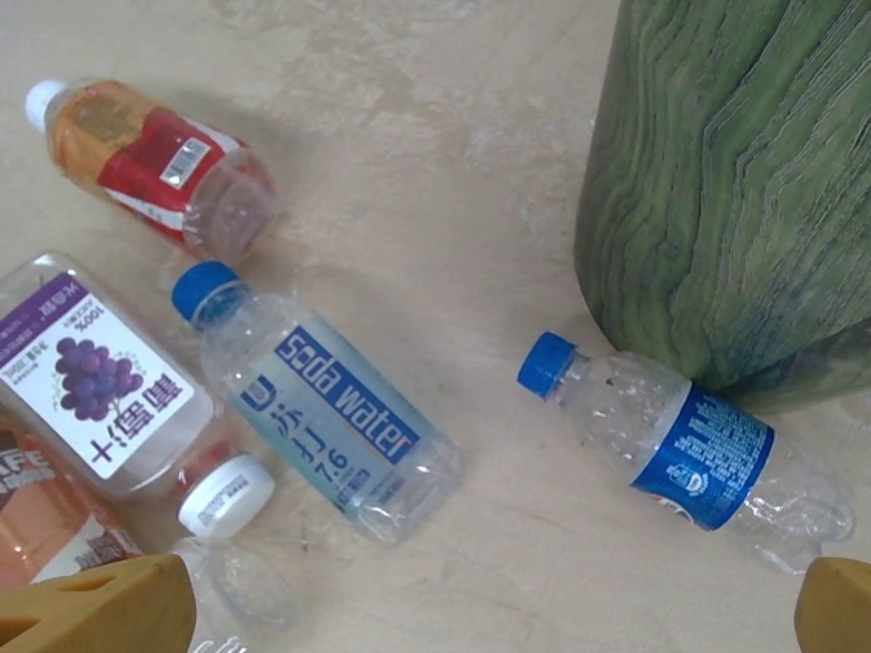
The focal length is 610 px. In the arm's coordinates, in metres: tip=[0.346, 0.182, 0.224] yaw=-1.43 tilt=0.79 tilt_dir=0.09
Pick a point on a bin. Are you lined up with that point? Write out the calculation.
Bin: pixel (772, 186)
Spot straight below the gripper: (476, 575)
Error right in the picture ≈ 0.072 m
Error up in the picture ≈ 0.095 m
Picture right, in the arm's axes = (cos(yaw), sin(yaw)) = (cos(-1.43), sin(-1.43)) = (0.140, -0.990)
Picture up, in the arm's axes = (-sin(yaw), cos(yaw)) = (0.990, 0.140)
Move = error right × picture right + error up × picture up = 0.072 × (0.140, -0.990) + 0.095 × (0.990, 0.140) = (0.104, -0.058) m
Target = tip + move = (0.346, 0.182) + (0.104, -0.058) = (0.450, 0.124) m
Distance to move = √(0.104² + (-0.058)²) = 0.119 m
Lined up (within 0.02 m)? 0.119 ≥ 0.02, so no
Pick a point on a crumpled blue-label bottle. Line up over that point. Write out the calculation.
Crumpled blue-label bottle: pixel (703, 456)
Spot straight below the gripper: (476, 575)
Error right in the picture ≈ 0.095 m
Error up in the picture ≈ 0.048 m
Picture right, in the arm's axes = (cos(yaw), sin(yaw)) = (cos(-1.43), sin(-1.43)) = (0.140, -0.990)
Picture up, in the arm's axes = (-sin(yaw), cos(yaw)) = (0.990, 0.140)
Move = error right × picture right + error up × picture up = 0.095 × (0.140, -0.990) + 0.048 × (0.990, 0.140) = (0.061, -0.087) m
Target = tip + move = (0.346, 0.182) + (0.061, -0.087) = (0.407, 0.095) m
Distance to move = √(0.061² + (-0.087)²) = 0.106 m
Lined up before the move (within 0.02 m)? 0.106 ≥ 0.02, so no
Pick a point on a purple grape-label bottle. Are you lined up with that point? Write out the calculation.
Purple grape-label bottle: pixel (116, 394)
Spot straight below the gripper: (476, 575)
Error right in the picture ≈ -0.162 m
Error up in the picture ≈ 0.074 m
Picture right, in the arm's axes = (cos(yaw), sin(yaw)) = (cos(-1.43), sin(-1.43)) = (0.140, -0.990)
Picture up, in the arm's axes = (-sin(yaw), cos(yaw)) = (0.990, 0.140)
Move = error right × picture right + error up × picture up = -0.162 × (0.140, -0.990) + 0.074 × (0.990, 0.140) = (0.051, 0.171) m
Target = tip + move = (0.346, 0.182) + (0.051, 0.171) = (0.397, 0.353) m
Distance to move = √(0.051² + 0.171²) = 0.178 m
Lined up (within 0.02 m)? 0.178 ≥ 0.02, so no
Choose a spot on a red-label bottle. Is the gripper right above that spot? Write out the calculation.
Red-label bottle: pixel (155, 155)
Spot straight below the gripper: (476, 575)
Error right in the picture ≈ -0.154 m
Error up in the picture ≈ 0.184 m
Picture right, in the arm's axes = (cos(yaw), sin(yaw)) = (cos(-1.43), sin(-1.43)) = (0.140, -0.990)
Picture up, in the arm's axes = (-sin(yaw), cos(yaw)) = (0.990, 0.140)
Move = error right × picture right + error up × picture up = -0.154 × (0.140, -0.990) + 0.184 × (0.990, 0.140) = (0.161, 0.178) m
Target = tip + move = (0.346, 0.182) + (0.161, 0.178) = (0.507, 0.360) m
Distance to move = √(0.161² + 0.178²) = 0.240 m
Lined up (within 0.02 m)? 0.240 ≥ 0.02, so no
